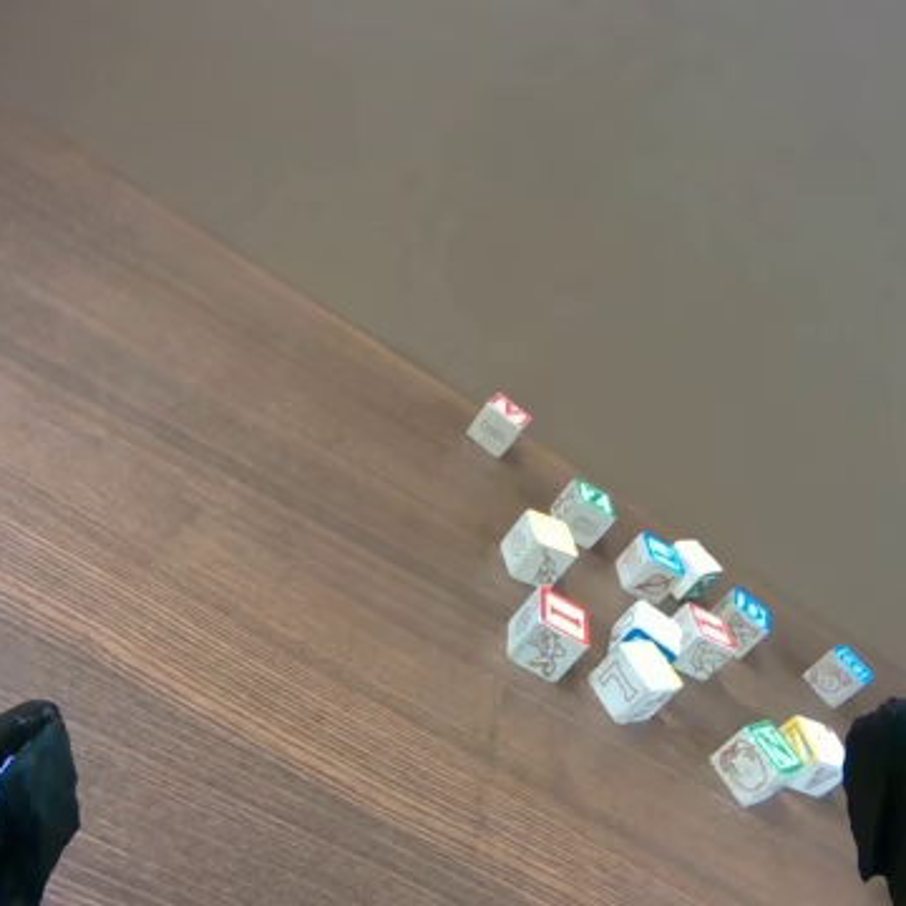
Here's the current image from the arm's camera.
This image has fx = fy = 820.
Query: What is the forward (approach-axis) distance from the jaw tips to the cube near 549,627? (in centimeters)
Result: 25.3 centimeters.
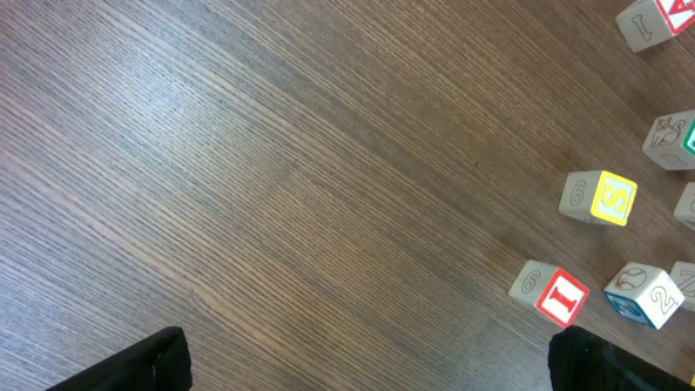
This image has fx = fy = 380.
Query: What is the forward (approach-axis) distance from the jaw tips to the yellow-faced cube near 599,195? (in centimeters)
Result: 15.0 centimeters.
